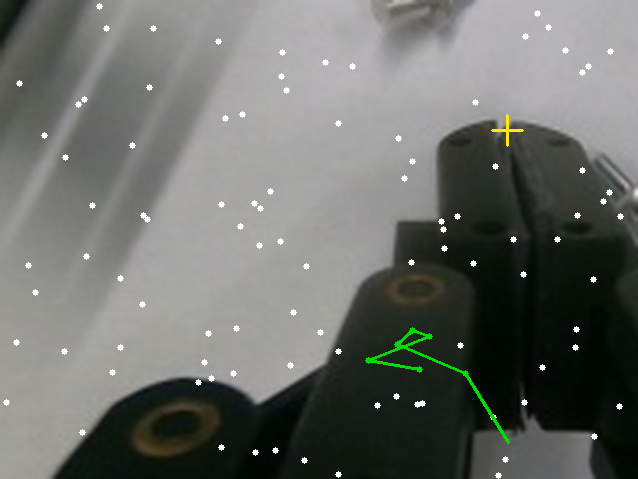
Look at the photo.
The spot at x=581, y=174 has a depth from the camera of 0.09 m.
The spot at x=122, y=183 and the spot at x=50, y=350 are 0.03 m apart.
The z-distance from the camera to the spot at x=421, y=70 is 0.11 m.
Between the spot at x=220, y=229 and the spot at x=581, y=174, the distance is 0.06 m.
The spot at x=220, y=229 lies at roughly 0.11 m from the camera.
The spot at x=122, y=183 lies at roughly 0.12 m from the camera.
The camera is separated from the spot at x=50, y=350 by 0.12 m.
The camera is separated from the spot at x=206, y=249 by 0.11 m.
